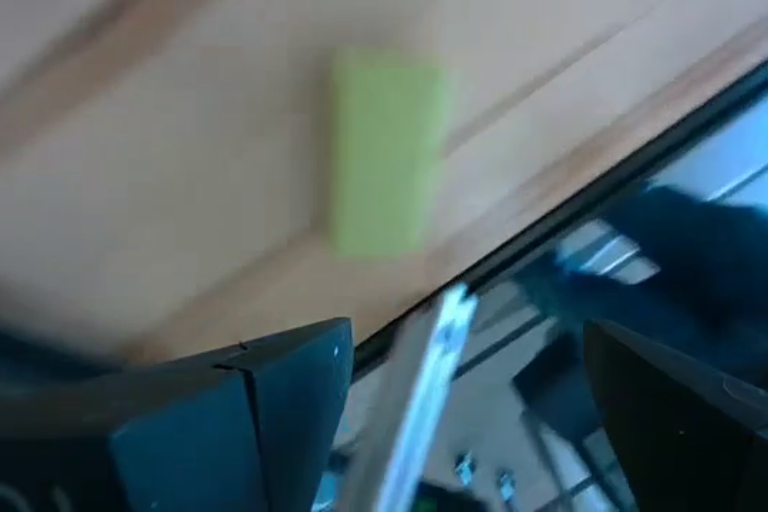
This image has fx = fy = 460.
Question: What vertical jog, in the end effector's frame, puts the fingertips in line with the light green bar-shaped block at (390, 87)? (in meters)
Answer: up: 0.057 m

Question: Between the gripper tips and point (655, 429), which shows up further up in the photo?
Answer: the gripper tips

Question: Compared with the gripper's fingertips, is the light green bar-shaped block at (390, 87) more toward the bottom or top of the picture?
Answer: top

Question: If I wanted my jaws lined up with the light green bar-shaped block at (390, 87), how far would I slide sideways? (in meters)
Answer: left: 0.022 m

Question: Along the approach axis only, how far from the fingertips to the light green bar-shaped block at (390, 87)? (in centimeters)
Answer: approx. 5.0 cm

